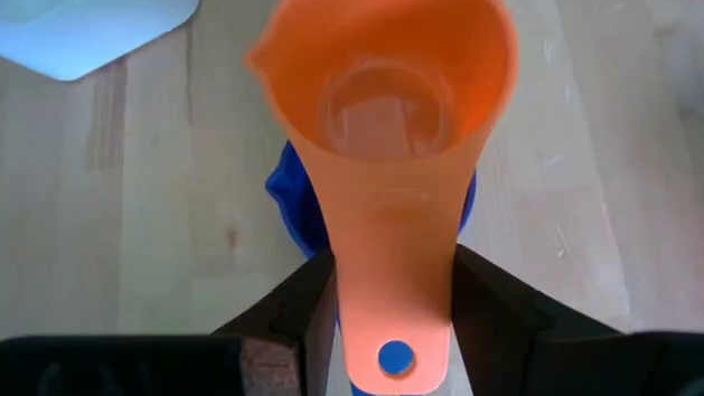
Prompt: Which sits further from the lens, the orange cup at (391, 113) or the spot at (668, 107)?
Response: The spot at (668, 107)

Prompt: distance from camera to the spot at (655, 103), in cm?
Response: 19.9 cm

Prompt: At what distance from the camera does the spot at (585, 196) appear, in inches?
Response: 7.6 in

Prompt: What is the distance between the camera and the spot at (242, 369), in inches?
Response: 1.5 in

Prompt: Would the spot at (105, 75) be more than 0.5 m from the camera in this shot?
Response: No

